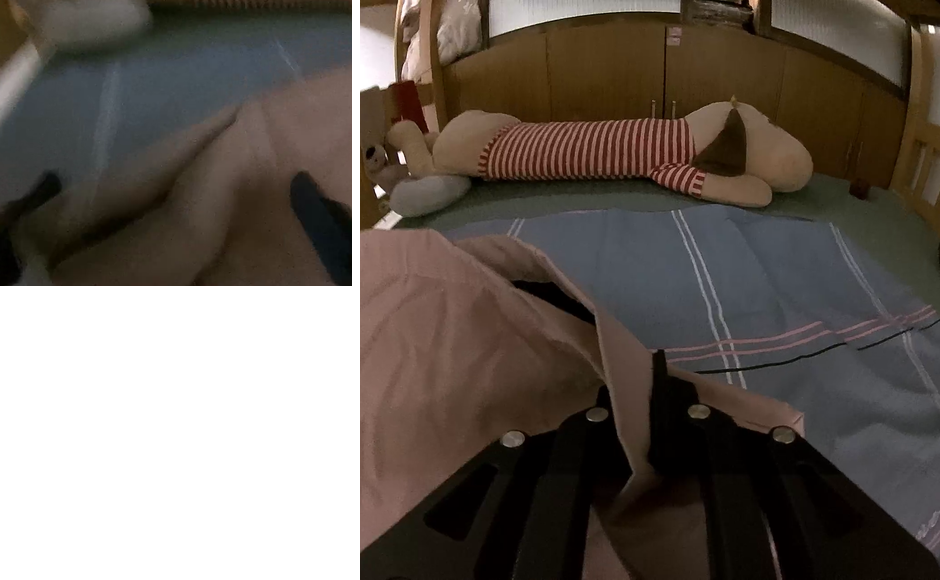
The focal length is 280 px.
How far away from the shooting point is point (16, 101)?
1.532ft

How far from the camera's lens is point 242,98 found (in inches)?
15.34

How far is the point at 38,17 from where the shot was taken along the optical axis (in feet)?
1.79

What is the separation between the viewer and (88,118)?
0.41 metres

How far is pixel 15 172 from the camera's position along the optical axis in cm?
34.4

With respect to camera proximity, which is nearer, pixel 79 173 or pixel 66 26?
pixel 79 173

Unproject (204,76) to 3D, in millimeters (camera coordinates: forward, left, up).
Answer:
(440, -46, 108)

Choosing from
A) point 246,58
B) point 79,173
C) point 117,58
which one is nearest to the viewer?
point 79,173

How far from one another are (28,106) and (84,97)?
4.45 inches

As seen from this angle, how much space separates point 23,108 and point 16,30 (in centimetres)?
22.0

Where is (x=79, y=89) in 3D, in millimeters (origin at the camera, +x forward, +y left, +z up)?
(463, 171, 91)

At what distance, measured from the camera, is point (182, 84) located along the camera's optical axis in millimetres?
433

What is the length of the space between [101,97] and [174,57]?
0.16m

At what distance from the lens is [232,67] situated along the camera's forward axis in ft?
1.47

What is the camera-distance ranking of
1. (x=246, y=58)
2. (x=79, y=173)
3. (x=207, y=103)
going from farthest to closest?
1. (x=246, y=58)
2. (x=207, y=103)
3. (x=79, y=173)

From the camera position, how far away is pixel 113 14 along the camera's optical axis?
532 millimetres

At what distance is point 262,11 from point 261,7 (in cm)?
1.2

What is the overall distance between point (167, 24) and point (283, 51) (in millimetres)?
284

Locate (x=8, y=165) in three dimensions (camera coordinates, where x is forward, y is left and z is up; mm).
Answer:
(355, 244, -42)

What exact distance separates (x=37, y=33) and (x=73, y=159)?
400 millimetres

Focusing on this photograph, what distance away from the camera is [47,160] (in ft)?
1.17

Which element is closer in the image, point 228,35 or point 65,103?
point 65,103

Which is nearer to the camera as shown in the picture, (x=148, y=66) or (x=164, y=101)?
(x=164, y=101)
